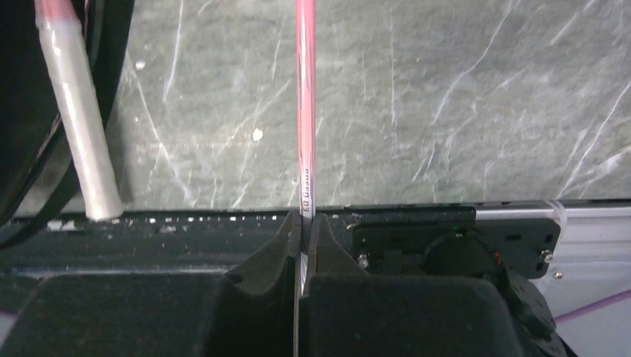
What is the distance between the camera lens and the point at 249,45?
0.820ft

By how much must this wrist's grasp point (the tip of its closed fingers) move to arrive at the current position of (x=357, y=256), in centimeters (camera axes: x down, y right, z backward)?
(6.0, 4.2, -17.3)

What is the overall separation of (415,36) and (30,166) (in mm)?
336

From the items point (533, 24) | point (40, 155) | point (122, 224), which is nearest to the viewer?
point (533, 24)

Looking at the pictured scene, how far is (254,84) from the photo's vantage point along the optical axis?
0.26 meters

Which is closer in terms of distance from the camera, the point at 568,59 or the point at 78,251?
the point at 568,59

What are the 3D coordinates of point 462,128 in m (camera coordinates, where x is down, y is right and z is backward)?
(-0.042, 0.121, -0.276)

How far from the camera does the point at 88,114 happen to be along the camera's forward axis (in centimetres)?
25.2

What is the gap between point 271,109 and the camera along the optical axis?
0.27 metres

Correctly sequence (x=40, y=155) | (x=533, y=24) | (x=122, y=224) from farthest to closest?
1. (x=122, y=224)
2. (x=40, y=155)
3. (x=533, y=24)

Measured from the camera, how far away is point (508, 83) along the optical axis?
0.26 metres

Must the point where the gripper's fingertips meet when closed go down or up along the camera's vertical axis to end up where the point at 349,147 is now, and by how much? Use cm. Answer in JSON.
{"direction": "up", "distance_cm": 4.5}

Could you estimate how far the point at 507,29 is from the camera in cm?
24.3

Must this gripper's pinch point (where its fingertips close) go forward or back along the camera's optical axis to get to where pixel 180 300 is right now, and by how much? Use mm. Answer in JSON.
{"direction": "back", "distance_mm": 117}

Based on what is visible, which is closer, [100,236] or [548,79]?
[548,79]

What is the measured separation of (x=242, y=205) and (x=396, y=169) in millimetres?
149

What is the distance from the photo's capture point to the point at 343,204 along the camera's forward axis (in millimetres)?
309

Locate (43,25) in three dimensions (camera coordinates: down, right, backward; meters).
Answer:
(-0.101, -0.186, -0.214)

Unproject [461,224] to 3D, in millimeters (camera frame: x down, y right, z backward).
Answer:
(46, 135, -309)

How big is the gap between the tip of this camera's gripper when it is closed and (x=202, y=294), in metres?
0.12

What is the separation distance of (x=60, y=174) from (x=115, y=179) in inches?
2.03

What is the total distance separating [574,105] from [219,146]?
0.30m

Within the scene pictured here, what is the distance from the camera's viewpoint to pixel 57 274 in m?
0.35

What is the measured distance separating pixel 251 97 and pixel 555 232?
313 millimetres

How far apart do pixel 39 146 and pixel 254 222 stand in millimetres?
193

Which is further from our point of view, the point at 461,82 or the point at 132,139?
the point at 132,139

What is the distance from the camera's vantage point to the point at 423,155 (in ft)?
0.94
